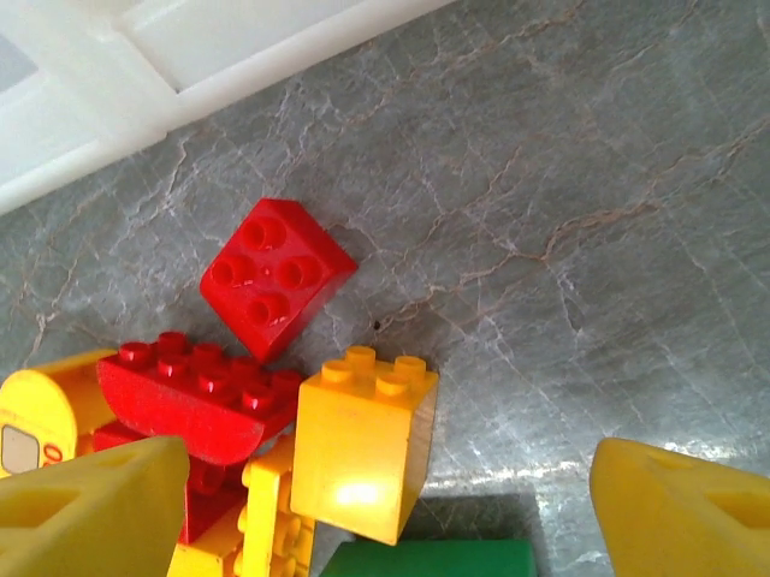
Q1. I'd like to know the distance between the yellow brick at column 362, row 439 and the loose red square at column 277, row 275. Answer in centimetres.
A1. about 5.2 cm

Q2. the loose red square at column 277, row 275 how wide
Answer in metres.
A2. about 0.043 m

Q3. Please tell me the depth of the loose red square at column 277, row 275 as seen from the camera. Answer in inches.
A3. about 5.3 in

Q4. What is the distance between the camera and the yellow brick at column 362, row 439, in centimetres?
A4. about 12.1 cm

